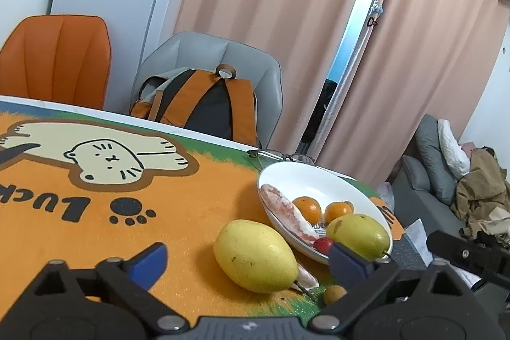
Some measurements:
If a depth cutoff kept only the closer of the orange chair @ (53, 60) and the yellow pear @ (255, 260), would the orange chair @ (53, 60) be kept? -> no
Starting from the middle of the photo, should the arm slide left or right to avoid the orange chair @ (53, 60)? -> right
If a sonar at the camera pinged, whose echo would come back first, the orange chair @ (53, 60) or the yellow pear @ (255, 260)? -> the yellow pear
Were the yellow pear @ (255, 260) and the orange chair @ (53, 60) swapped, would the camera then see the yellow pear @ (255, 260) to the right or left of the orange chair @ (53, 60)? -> left
